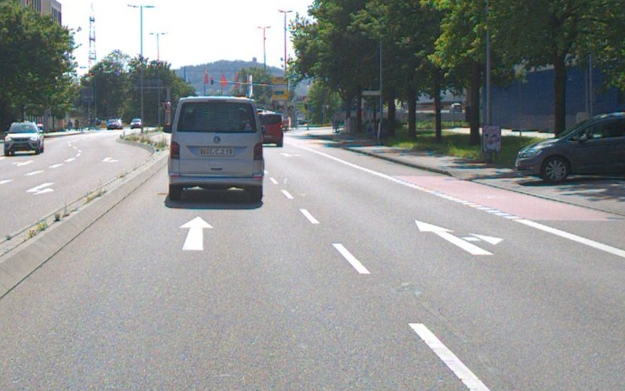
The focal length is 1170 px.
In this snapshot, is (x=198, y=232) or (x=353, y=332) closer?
(x=353, y=332)

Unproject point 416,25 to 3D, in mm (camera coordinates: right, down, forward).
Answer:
(5453, -8508, 61770)

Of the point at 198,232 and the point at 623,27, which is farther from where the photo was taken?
the point at 623,27

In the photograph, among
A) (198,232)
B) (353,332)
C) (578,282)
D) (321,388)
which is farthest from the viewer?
(198,232)

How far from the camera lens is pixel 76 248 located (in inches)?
557

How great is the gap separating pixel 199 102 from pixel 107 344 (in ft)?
45.1

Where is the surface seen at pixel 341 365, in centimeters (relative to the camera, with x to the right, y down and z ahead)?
(18, 104, 765)

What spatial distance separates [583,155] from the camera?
100ft

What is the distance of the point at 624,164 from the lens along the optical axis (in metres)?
30.4

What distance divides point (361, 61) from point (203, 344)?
225 ft

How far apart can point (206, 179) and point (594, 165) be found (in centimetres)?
1278

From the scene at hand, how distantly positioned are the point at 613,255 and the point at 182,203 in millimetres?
10003

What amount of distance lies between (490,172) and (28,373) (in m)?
30.5

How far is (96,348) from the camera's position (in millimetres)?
7975

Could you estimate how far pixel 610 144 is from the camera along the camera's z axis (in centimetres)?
3043

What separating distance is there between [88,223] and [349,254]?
4.63 meters

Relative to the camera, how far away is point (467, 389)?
696 centimetres

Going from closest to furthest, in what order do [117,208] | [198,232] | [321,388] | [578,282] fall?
[321,388] → [578,282] → [198,232] → [117,208]

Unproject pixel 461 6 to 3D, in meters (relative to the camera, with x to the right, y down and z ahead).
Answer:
(5.61, -6.81, 44.47)

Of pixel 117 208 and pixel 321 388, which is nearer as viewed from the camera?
pixel 321 388

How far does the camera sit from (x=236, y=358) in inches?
308

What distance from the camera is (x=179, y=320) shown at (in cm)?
921

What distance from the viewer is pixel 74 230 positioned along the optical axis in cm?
1540
